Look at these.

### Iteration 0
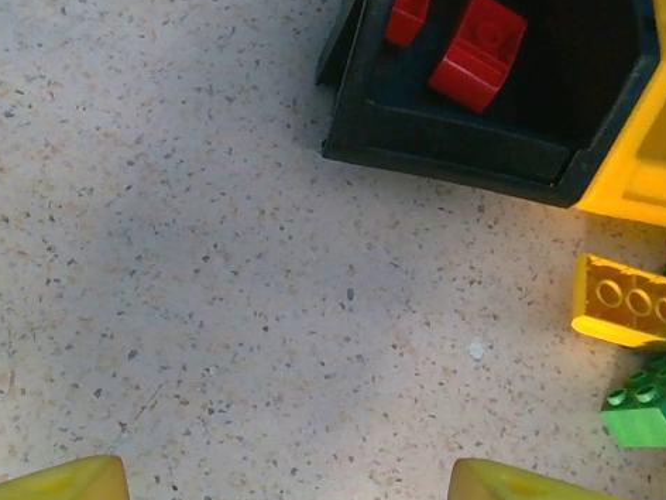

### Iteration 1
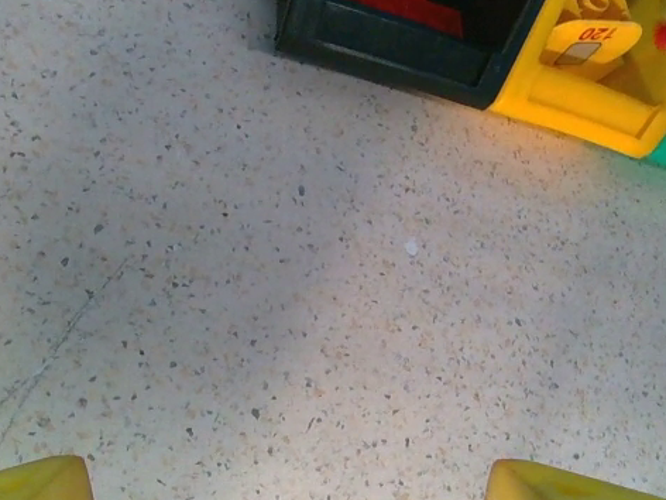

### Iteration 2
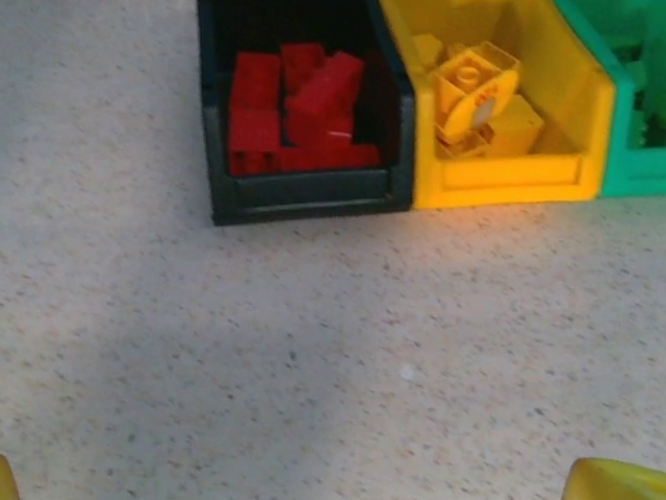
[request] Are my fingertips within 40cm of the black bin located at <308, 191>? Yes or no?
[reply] Yes
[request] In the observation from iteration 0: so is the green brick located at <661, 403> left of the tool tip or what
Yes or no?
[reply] No
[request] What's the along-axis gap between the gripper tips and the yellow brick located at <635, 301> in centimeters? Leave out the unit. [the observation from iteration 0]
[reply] 15.9
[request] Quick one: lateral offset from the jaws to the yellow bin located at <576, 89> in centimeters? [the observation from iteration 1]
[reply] right by 15.5
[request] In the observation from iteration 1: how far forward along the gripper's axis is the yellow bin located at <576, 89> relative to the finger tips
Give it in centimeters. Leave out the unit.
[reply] 24.5
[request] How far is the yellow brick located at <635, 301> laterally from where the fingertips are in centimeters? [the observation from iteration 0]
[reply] right by 16.2
